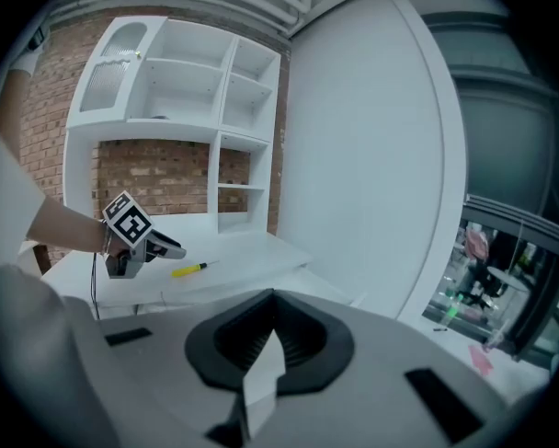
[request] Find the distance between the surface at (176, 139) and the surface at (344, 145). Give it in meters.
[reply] 0.890 metres.
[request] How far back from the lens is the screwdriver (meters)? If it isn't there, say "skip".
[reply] 0.348 metres.
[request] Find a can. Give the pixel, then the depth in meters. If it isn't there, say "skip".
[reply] skip
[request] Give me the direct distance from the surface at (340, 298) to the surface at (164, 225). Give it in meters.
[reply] 0.910 metres.
